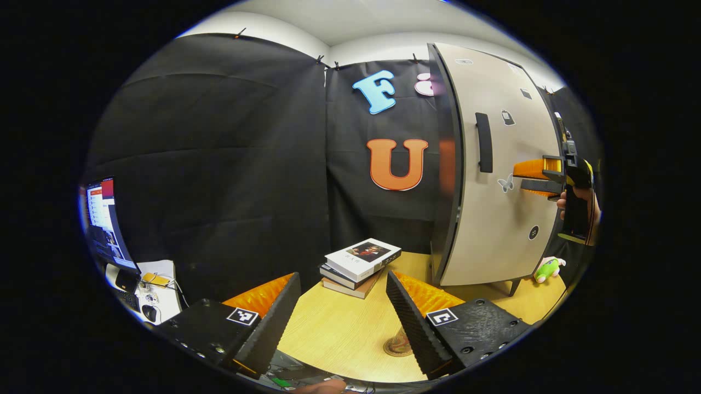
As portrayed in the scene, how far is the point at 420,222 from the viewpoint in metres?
0.790

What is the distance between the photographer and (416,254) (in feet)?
2.466

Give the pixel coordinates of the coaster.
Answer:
[395,347]

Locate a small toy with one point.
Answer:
[547,269]

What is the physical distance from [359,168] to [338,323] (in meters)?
0.776

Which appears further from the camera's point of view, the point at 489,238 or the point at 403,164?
the point at 403,164

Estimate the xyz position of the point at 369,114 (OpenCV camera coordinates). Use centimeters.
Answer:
(11.8, -52.1, 83.9)

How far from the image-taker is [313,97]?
31.12 inches

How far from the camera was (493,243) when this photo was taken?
310 millimetres

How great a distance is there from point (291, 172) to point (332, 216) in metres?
0.380

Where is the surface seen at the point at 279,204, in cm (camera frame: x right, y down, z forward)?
(-31.9, 3.1, 76.6)

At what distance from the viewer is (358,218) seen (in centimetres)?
93.2

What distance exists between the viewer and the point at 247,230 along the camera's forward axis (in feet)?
2.201

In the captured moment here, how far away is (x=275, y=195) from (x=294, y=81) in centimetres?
68.5

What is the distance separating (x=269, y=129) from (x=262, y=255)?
66.0 centimetres

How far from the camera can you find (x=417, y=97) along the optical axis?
730 mm

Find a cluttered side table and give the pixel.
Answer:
[148, 284]

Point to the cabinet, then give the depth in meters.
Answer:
(482,175), 0.304 meters

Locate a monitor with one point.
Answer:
(101, 219)

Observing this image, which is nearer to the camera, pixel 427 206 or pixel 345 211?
pixel 427 206

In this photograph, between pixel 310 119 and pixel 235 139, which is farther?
pixel 310 119

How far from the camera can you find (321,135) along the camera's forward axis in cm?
86.2
